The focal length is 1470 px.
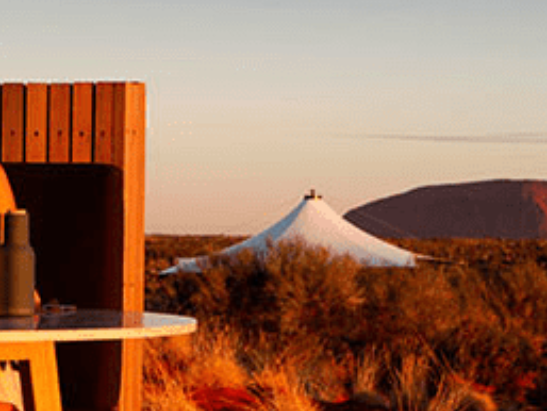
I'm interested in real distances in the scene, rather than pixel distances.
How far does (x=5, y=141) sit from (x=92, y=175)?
0.65 metres

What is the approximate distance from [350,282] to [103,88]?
11.8 metres

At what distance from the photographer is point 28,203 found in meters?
4.89

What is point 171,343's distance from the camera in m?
13.2

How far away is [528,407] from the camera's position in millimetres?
12506

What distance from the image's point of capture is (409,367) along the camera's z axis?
12.4 metres

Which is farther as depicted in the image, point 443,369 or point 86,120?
point 443,369

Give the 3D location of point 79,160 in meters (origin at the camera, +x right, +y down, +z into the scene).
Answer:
(-0.69, -0.16, 5.17)

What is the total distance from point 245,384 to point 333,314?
14.7 ft

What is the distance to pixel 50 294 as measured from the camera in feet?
15.7

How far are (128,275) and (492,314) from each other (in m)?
14.3

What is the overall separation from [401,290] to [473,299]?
2.82 metres

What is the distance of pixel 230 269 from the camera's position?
58.0ft

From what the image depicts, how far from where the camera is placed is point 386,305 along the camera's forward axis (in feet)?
54.6

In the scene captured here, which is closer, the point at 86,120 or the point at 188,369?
the point at 86,120

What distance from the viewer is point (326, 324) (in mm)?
16270

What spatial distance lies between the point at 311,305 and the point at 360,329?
2.36 feet

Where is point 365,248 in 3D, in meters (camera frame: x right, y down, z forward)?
(1.48, 0.69, 23.93)

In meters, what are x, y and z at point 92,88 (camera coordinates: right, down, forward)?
(-0.64, -0.41, 5.13)

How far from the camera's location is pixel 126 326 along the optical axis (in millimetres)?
3237

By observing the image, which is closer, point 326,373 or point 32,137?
point 32,137
